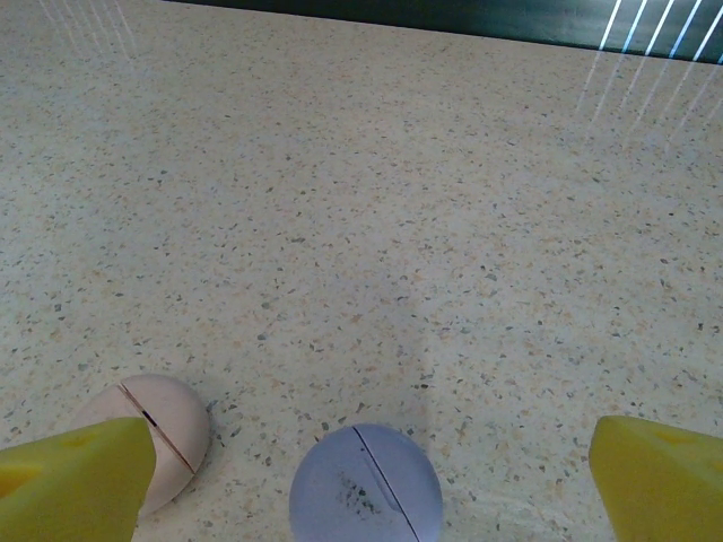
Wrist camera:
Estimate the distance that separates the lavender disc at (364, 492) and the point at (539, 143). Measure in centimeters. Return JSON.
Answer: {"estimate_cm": 24.7}
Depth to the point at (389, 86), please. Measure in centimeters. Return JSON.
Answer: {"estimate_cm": 34.2}
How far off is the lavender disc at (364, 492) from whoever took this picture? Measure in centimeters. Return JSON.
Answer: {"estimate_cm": 13.8}
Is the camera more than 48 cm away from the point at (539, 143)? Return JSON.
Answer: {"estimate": false}
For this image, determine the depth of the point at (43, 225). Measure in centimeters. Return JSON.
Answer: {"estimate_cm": 24.7}
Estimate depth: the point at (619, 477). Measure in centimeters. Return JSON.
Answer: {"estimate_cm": 8.4}
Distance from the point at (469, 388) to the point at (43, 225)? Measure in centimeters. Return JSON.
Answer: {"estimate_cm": 24.6}
